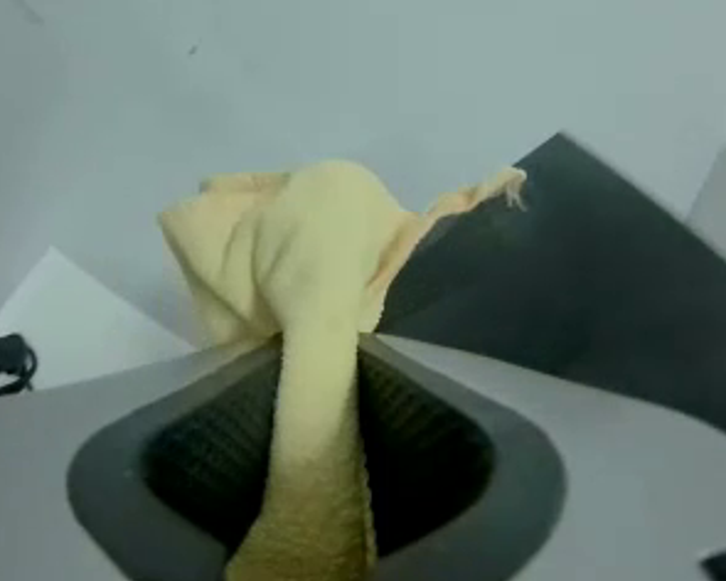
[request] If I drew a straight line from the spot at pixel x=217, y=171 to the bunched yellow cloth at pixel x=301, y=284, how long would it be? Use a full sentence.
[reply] The bunched yellow cloth at pixel x=301, y=284 lies at a distance from the spot at pixel x=217, y=171 of about 382mm.
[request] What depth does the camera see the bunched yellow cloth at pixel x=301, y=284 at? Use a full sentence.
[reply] The estimated depth of the bunched yellow cloth at pixel x=301, y=284 from the camera is 111mm.
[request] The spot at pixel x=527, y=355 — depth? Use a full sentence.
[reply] Looking through the camera, the spot at pixel x=527, y=355 is about 175mm away.
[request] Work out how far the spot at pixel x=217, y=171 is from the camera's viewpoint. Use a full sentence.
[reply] The camera is separated from the spot at pixel x=217, y=171 by 426mm.
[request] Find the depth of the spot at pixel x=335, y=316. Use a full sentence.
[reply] The depth of the spot at pixel x=335, y=316 is 111mm.
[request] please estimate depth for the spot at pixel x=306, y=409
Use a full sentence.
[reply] The z-distance from the camera to the spot at pixel x=306, y=409 is 109mm.
